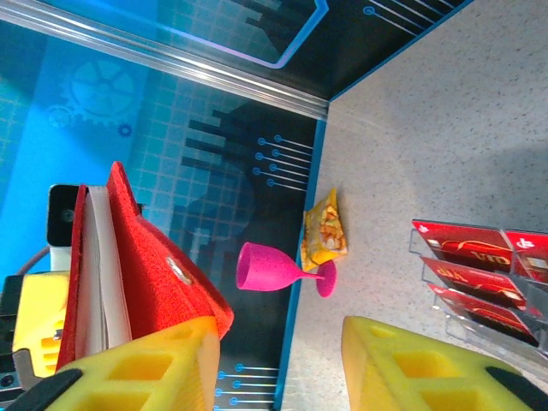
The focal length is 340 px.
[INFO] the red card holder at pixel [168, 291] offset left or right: left by 3.5 cm
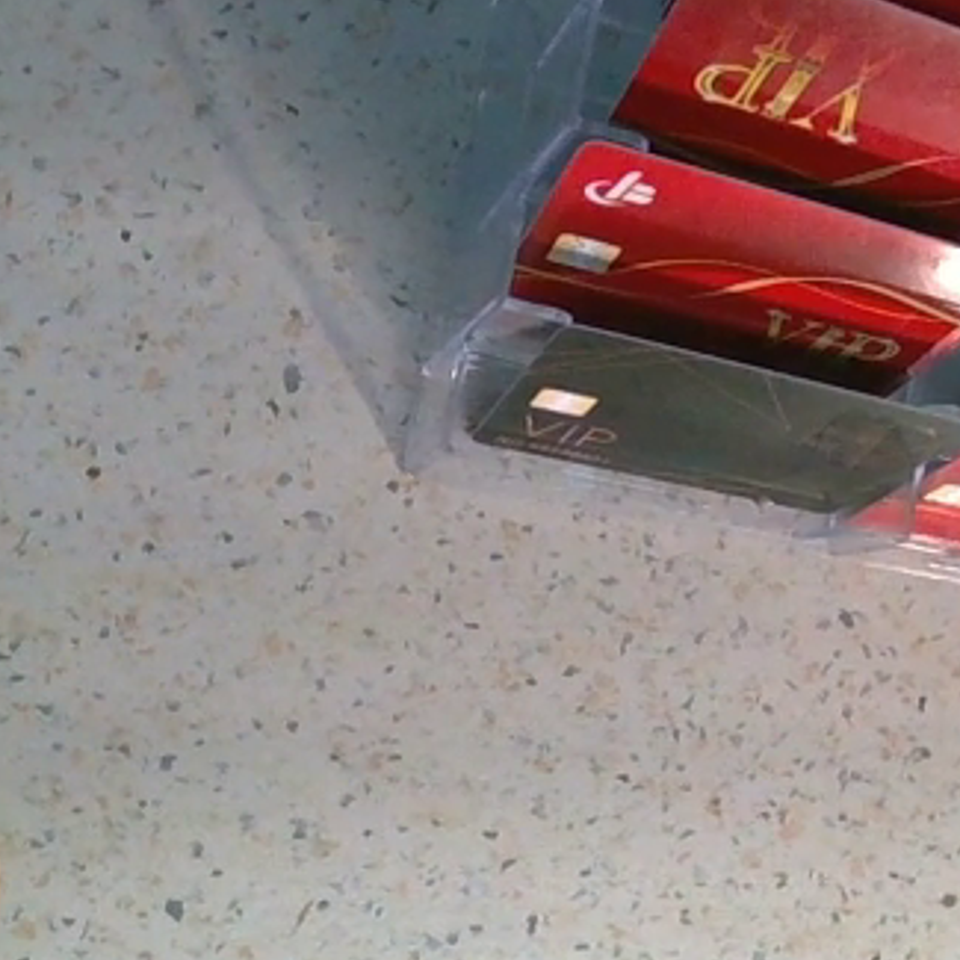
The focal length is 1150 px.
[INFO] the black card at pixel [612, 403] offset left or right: right by 1.0 cm
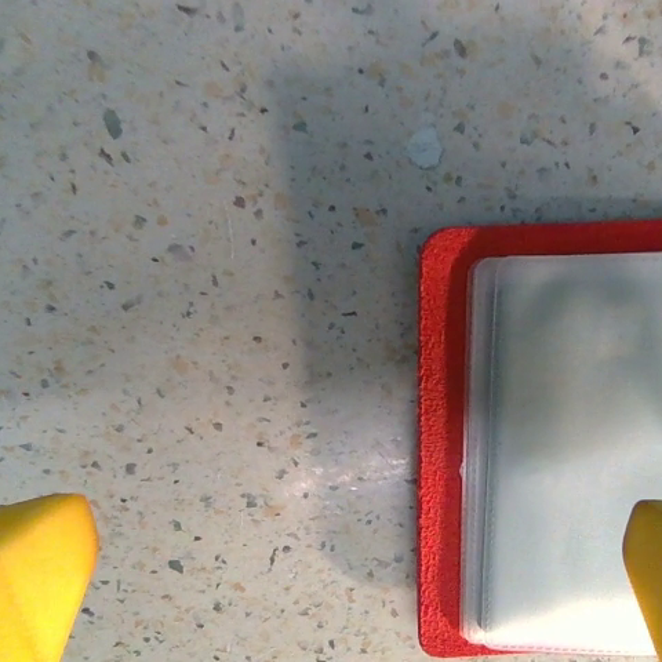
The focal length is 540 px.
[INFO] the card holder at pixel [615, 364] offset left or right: right by 5.4 cm
